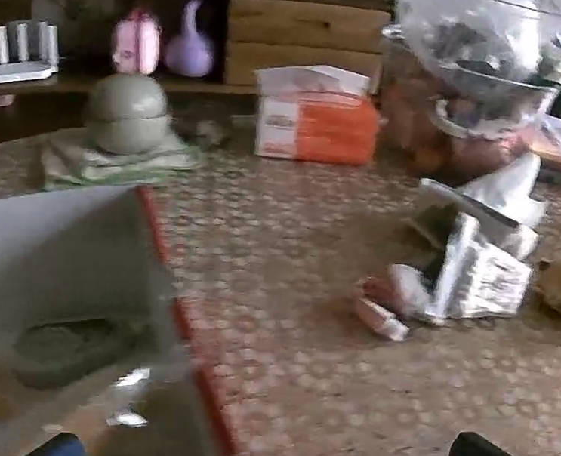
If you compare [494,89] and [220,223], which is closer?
[220,223]

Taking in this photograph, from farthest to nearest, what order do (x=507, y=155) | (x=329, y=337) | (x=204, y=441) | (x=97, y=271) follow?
(x=507, y=155) → (x=329, y=337) → (x=97, y=271) → (x=204, y=441)

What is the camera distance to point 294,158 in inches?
24.66

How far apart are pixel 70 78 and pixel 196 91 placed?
1.446ft

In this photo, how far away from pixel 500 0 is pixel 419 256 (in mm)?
288

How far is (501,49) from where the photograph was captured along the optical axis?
532 mm

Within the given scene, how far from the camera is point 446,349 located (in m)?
0.403

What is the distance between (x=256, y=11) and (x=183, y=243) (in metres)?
1.326

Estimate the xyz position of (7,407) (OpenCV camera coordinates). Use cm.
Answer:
(-17.1, 10.7, 31.0)

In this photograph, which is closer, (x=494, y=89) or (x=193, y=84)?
(x=494, y=89)

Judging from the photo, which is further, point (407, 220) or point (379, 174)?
point (379, 174)

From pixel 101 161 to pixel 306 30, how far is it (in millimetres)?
1264

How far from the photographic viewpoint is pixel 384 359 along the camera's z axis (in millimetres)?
388

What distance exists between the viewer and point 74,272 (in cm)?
35.7

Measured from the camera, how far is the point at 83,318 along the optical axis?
37.0cm

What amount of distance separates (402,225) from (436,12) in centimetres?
23.4

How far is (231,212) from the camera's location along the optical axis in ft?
1.735

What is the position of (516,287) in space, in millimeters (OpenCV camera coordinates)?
(193, 44, 433)

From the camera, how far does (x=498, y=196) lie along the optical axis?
0.575 metres

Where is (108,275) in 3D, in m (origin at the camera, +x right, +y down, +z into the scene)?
(-0.115, 0.031, 0.368)

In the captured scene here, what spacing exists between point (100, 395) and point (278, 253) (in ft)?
0.921

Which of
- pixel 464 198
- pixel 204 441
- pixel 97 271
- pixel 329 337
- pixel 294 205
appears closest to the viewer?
pixel 204 441

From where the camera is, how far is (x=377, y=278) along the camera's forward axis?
1.361 ft
